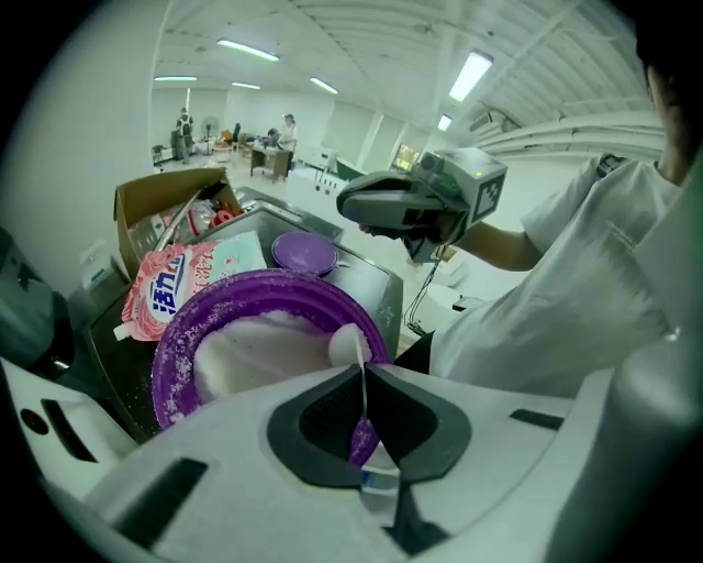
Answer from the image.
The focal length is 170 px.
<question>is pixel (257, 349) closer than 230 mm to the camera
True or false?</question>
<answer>true</answer>
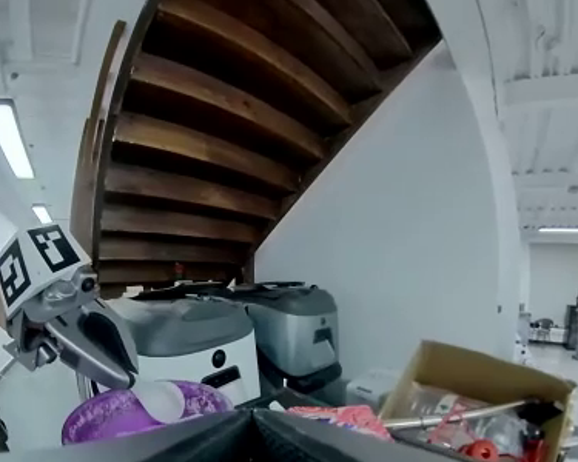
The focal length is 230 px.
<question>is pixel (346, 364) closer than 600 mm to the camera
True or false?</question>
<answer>false</answer>
